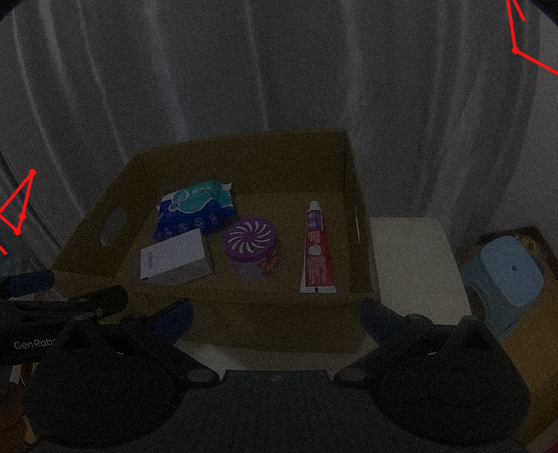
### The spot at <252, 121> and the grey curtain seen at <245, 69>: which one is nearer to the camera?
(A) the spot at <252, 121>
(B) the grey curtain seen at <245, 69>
(B)

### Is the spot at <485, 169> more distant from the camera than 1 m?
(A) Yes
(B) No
(B)

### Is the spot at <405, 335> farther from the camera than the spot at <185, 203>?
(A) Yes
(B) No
(B)

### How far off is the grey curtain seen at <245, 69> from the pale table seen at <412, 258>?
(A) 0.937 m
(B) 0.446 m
(B)

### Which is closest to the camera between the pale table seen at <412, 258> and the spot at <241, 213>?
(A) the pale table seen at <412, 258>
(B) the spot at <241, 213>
(A)

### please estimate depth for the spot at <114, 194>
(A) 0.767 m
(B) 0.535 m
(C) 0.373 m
(C)

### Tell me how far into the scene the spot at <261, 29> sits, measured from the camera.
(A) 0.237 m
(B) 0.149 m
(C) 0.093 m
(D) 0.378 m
(D)

